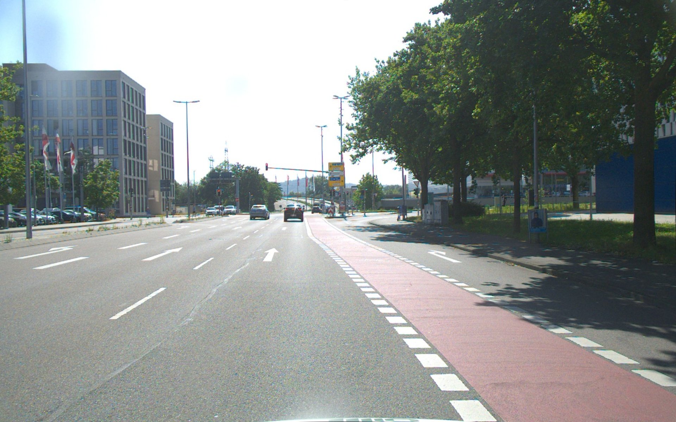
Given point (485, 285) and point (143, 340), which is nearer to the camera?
point (143, 340)

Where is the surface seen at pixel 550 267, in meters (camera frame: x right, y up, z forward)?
(5.09, -1.40, 14.01)

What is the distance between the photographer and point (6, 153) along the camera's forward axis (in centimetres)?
3843

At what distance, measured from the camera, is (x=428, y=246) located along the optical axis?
22.3 meters

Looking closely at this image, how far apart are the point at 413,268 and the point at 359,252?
4811 millimetres

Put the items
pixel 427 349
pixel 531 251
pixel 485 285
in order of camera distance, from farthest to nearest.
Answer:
pixel 531 251 > pixel 485 285 > pixel 427 349

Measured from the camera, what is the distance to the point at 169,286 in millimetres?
10703

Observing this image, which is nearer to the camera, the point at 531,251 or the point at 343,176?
the point at 531,251

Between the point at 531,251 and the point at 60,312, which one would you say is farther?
the point at 531,251

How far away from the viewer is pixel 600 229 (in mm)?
25178

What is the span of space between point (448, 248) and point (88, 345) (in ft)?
54.3

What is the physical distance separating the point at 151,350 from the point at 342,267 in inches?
330

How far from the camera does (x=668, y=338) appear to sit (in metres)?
6.81

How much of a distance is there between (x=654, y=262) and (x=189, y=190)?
42.2m

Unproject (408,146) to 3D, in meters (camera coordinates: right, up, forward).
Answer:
(4.57, 4.09, 39.85)

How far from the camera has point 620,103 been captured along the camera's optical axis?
60.2ft

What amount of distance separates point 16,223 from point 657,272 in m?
45.4

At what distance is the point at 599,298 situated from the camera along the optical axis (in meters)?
9.85

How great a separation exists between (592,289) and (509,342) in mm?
5320

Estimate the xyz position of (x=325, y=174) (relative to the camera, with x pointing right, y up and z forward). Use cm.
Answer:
(-222, 391, 7041)

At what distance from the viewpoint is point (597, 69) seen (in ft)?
55.0

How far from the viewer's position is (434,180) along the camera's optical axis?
55154 mm

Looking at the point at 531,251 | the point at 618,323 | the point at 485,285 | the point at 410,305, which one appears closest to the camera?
the point at 618,323
